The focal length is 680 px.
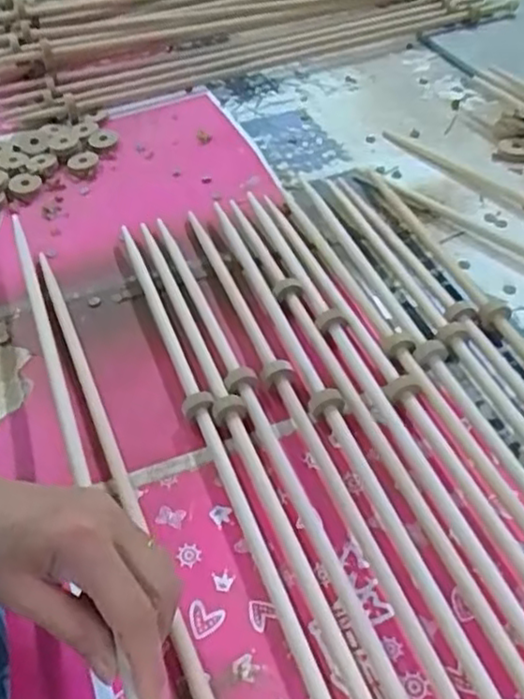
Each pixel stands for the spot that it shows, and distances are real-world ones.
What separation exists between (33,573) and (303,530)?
0.589 feet

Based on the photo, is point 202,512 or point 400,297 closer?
point 202,512

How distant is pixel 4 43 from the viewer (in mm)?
882

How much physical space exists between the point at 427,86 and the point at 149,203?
0.393 meters

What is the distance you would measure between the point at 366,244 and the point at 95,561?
420mm

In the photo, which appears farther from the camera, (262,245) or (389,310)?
(262,245)

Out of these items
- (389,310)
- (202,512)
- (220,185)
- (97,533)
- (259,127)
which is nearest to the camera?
(97,533)

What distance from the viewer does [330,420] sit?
49.0cm

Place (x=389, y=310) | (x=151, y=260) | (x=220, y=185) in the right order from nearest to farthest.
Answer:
(x=389, y=310), (x=151, y=260), (x=220, y=185)

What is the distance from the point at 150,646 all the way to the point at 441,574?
0.189 metres

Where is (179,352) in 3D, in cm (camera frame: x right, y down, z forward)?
(-6.7, 0.3, 54.4)

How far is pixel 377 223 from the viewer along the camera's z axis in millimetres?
657

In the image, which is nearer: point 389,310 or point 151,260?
point 389,310

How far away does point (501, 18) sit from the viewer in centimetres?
93.5

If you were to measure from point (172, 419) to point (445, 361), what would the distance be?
20.9cm

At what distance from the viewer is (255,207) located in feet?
2.225

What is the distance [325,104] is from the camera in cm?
85.5

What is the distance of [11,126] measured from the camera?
0.824m

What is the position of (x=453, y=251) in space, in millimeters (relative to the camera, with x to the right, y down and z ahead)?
(171, -88, 625)

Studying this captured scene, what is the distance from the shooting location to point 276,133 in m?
0.793

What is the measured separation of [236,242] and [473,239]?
0.218m

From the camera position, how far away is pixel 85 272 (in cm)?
63.1

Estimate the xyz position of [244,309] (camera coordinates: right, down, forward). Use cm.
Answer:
(-1.6, -3.4, 58.3)
